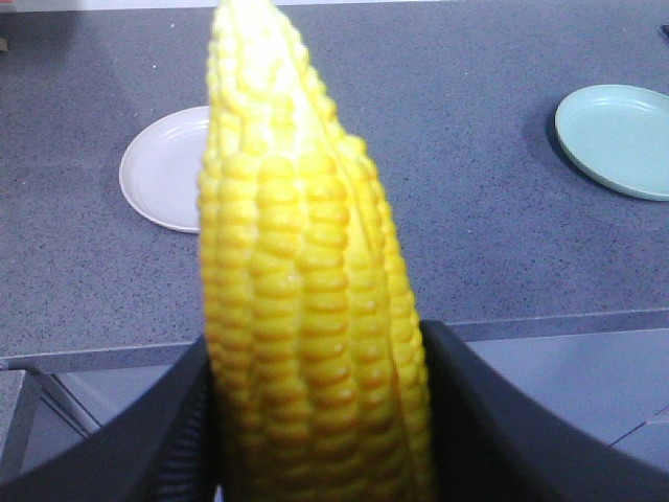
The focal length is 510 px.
What's farther from the viewpoint: the spot at pixel [359, 435] or the spot at pixel [460, 304]?
spot at pixel [460, 304]
What's farther from the viewpoint: the spot at pixel [67, 371] or the spot at pixel [376, 306]?
spot at pixel [67, 371]
What's farther from the viewpoint: the spot at pixel [325, 179] or the spot at pixel [567, 264]?
spot at pixel [567, 264]
